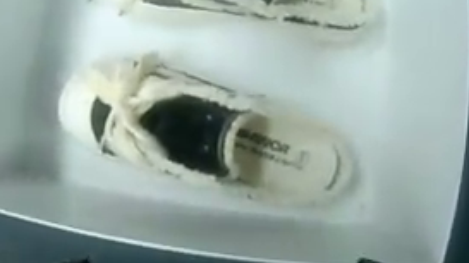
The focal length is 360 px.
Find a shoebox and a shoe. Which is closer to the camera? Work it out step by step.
Shoebox: pixel (26, 26), depth ~ 30.8 cm
Shoe: pixel (186, 128), depth ~ 27.6 cm
Comparison: 27.6 < 30.8
Closer: shoe
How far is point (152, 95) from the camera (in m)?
0.27
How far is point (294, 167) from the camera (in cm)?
31.4
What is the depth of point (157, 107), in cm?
28.2
